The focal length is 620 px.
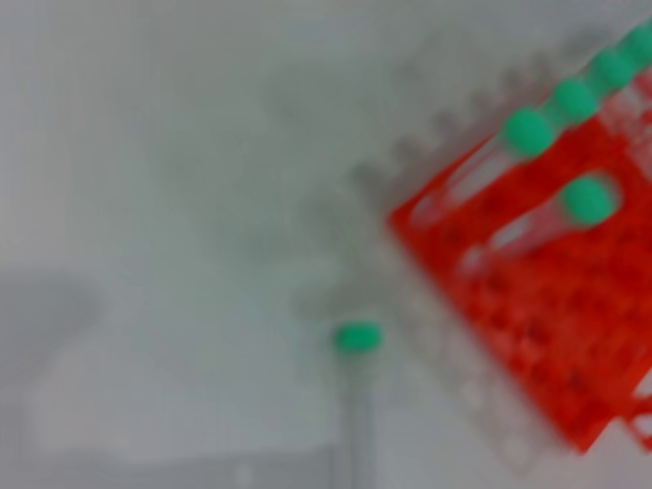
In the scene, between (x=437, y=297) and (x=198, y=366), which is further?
(x=437, y=297)

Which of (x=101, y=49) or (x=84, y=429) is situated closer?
(x=84, y=429)

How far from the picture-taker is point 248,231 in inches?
12.85

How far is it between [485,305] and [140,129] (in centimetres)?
21.0

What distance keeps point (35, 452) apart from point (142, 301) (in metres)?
0.077

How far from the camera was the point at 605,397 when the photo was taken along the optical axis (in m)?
0.345

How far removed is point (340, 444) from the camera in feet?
1.006

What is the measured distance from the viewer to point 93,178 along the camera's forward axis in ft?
1.006

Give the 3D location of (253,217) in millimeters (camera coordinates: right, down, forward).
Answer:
(-35, -16, 330)

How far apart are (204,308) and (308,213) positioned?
0.080 m

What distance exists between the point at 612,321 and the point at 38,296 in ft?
1.011

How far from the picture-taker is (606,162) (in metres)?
0.399

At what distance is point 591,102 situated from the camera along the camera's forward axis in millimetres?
276

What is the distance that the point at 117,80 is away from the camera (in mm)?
329

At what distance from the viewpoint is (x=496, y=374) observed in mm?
352

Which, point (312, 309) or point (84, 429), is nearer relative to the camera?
point (84, 429)

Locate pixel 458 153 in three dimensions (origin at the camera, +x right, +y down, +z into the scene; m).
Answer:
(0.089, -0.060, 0.397)

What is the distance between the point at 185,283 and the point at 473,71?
251 millimetres

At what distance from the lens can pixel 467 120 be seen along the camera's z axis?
409 millimetres

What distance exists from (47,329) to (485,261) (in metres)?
0.220

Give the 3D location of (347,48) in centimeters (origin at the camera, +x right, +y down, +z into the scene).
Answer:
(1.8, -12.6, 39.4)
